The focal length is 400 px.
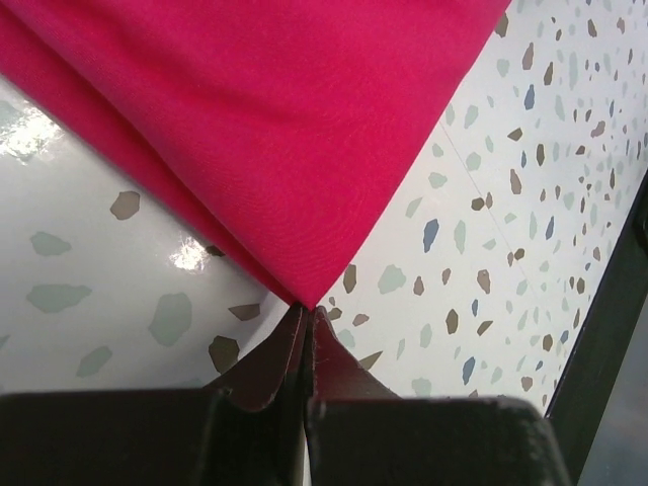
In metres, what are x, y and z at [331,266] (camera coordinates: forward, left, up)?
(0.159, 0.000, -0.008)

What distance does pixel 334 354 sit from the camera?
9.5cm

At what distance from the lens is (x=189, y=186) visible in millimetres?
132

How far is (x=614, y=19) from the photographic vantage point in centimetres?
34.0

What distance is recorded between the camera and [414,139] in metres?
0.193

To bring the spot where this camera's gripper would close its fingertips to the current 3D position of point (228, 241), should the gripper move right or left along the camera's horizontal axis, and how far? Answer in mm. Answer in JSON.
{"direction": "left", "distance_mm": 30}

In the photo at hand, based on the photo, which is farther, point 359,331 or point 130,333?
point 359,331

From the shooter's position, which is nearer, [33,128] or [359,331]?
[33,128]

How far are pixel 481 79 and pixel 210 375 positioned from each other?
0.221 meters

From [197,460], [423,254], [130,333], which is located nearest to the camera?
[197,460]

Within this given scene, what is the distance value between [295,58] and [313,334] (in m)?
0.106

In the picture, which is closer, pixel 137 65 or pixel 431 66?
pixel 137 65

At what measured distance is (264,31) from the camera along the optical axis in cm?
14.3

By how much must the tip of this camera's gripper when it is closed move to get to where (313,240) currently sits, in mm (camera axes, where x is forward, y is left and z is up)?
(7, -1, 27)

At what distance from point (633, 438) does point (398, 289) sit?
477mm

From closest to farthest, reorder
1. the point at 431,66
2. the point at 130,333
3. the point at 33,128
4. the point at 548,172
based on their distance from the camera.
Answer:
the point at 33,128, the point at 130,333, the point at 431,66, the point at 548,172

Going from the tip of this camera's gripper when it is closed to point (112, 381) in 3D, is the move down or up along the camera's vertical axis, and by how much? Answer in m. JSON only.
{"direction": "down", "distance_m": 0.021}

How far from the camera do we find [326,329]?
11.3 cm

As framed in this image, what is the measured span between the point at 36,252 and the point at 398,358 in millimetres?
172

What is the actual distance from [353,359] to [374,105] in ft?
0.400

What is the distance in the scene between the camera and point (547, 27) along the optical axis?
0.275 metres

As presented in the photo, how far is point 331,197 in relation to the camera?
0.532 feet

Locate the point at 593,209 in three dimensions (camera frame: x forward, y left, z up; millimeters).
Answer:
(358, -241, 34)

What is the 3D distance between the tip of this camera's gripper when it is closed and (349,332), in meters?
0.053

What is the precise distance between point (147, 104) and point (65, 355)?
0.272 ft

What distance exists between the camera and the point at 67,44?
4.32 inches

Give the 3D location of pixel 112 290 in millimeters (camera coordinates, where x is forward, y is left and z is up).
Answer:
(129, 72, -14)
